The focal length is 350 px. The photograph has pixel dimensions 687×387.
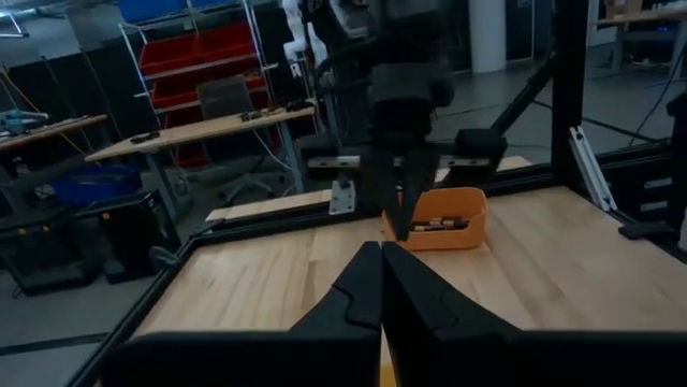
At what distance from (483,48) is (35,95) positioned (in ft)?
18.307

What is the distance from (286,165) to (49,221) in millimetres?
1741

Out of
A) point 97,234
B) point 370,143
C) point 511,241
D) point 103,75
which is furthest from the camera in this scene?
point 103,75

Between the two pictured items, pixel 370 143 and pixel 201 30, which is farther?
pixel 201 30

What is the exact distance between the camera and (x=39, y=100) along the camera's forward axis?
3.822 metres

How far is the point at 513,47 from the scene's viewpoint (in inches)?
197.61

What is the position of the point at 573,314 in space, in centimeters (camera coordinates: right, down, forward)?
(24.8, 12.8, 37.4)

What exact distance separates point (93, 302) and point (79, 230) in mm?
511

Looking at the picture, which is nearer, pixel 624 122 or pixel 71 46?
pixel 624 122

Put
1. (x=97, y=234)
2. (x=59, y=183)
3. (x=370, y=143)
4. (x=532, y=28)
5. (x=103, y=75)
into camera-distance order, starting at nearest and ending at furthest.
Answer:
(x=370, y=143) < (x=97, y=234) < (x=59, y=183) < (x=103, y=75) < (x=532, y=28)

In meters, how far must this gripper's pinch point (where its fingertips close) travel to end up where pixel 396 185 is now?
0.203

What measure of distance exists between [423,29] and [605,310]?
350mm

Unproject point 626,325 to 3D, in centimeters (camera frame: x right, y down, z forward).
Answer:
(28.5, 13.0, 34.9)

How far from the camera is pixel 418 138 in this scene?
1.045 feet

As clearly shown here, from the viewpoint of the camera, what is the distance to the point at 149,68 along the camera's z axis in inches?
131.95

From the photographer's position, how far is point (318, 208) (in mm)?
733

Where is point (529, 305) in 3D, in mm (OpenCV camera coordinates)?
(212, 126, 399)

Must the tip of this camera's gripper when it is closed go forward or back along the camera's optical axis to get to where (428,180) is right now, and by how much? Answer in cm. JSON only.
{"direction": "forward", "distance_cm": 21.2}

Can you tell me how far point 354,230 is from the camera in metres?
0.644

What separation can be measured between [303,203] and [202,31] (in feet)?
10.865

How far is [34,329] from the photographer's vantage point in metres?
2.043

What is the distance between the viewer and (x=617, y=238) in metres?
0.474

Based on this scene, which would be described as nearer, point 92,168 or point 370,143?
point 370,143

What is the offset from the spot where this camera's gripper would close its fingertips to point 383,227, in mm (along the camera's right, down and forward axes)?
(59, 36, 523)

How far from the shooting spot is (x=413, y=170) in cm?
30.4

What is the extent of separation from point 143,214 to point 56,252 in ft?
2.425

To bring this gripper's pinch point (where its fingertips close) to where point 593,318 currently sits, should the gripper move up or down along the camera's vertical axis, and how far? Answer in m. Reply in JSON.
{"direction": "down", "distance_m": 0.110}
